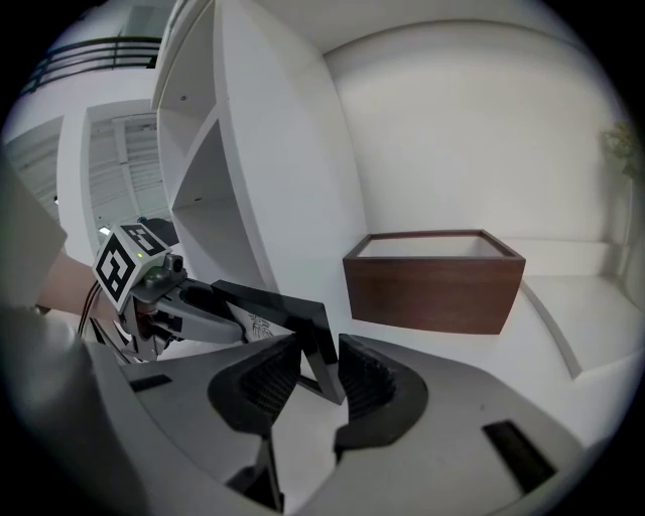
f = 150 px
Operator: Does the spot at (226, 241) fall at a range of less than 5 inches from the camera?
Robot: No.
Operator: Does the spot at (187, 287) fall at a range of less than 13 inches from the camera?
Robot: Yes.
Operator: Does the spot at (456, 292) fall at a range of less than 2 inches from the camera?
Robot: No.
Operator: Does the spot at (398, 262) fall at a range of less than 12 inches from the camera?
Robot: Yes.
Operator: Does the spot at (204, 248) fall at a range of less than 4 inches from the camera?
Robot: No.
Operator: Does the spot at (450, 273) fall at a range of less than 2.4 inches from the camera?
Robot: No.
